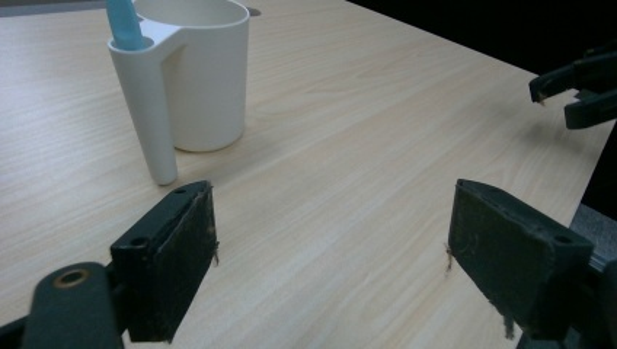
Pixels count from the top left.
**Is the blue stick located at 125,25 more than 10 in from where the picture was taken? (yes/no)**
no

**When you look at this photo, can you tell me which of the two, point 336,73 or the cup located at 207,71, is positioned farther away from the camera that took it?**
Point 336,73 is deeper.

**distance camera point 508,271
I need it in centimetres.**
Around 7.3 cm.

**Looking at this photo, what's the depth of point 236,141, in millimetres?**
Looks like 268 mm.

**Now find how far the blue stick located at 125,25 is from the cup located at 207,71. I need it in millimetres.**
Just about 63 mm.

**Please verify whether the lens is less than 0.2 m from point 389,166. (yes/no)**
no

